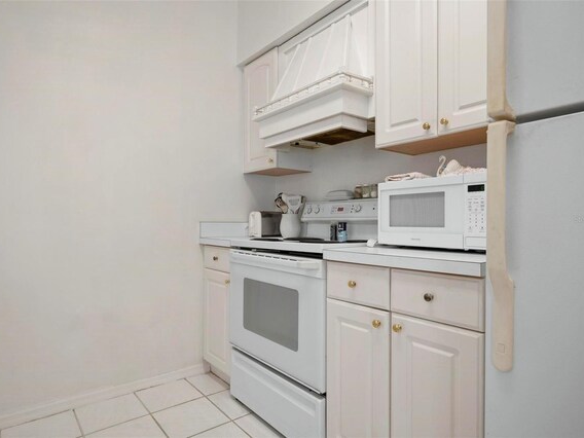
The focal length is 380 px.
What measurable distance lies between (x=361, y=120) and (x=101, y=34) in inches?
63.4

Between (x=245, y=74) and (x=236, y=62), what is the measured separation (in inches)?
4.2

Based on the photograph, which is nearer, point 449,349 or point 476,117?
point 449,349

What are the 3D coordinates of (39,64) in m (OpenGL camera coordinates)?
(-1.37, 0.84, -2.03)

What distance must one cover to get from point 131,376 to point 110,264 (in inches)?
27.8

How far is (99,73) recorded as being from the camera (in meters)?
2.22

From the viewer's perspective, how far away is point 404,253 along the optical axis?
1.46 meters

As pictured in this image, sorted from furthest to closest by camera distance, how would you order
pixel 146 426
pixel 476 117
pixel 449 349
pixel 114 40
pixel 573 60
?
pixel 114 40 > pixel 146 426 > pixel 476 117 > pixel 449 349 > pixel 573 60

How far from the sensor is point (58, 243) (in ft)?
6.86

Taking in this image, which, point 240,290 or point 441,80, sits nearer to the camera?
point 441,80

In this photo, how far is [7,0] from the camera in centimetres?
194

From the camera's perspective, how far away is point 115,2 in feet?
7.41

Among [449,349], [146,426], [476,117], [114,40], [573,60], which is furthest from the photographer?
[114,40]

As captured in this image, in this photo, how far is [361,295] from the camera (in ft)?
4.88

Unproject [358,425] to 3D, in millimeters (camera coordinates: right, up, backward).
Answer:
(257, -800, -1488)

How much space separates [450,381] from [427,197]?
2.39 ft

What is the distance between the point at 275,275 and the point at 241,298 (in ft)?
1.25

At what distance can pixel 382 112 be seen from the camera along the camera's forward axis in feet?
6.06

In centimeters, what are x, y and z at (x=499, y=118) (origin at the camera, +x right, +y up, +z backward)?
(45, 22, -84)

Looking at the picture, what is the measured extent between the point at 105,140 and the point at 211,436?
5.67 feet

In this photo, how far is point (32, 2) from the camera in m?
2.01

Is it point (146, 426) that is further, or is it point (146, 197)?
point (146, 197)

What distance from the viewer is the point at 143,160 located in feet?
7.78
